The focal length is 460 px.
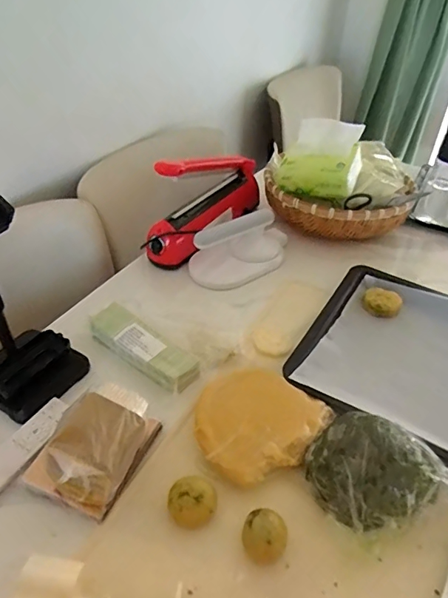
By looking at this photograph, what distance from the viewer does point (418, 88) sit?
1686 mm

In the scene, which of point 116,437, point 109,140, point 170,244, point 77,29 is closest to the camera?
point 116,437

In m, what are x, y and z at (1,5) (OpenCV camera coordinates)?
(-0.371, -0.489, 0.772)

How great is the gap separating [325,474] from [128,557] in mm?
224

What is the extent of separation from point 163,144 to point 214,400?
0.656m

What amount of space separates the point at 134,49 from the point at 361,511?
4.372 feet

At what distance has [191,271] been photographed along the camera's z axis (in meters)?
0.844

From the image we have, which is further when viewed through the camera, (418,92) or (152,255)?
(418,92)

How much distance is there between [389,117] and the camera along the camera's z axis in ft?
5.777

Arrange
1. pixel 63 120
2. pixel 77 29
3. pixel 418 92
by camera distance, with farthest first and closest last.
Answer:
pixel 418 92 → pixel 63 120 → pixel 77 29

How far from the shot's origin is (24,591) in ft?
1.305

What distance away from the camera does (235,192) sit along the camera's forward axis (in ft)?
3.088

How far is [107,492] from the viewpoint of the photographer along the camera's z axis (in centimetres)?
47.7

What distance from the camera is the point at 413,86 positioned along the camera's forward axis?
168.2 centimetres

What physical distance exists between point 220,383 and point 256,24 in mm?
1463

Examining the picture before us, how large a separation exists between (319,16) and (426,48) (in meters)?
0.418

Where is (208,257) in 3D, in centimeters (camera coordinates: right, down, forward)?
(-2.9, -8.0, 88.9)

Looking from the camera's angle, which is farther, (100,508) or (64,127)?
(64,127)

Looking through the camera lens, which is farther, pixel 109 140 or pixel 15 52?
pixel 109 140

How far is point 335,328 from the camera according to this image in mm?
710

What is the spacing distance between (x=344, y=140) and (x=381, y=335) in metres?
0.362

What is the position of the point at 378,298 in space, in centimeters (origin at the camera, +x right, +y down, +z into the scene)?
(25.2, -0.1, 75.5)

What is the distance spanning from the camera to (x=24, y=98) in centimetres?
103.0
